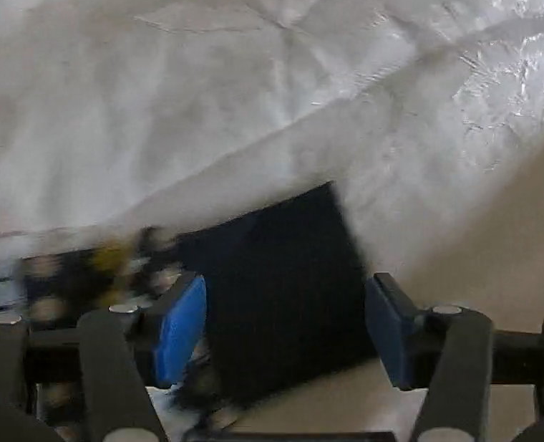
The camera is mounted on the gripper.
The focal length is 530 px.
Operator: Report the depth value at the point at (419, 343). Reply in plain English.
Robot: From the lens, the point at (419, 343) is about 9.7 cm away.
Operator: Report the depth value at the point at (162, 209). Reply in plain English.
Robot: From the lens, the point at (162, 209) is about 21.3 cm away.
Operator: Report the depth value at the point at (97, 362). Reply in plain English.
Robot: From the lens, the point at (97, 362) is about 7.8 cm away.
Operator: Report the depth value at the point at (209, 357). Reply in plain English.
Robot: From the lens, the point at (209, 357) is about 19.8 cm away.
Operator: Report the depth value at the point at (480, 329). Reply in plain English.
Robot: From the lens, the point at (480, 329) is about 8.7 cm away.
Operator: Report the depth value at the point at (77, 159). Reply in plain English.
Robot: From the lens, the point at (77, 159) is about 22.6 cm away.
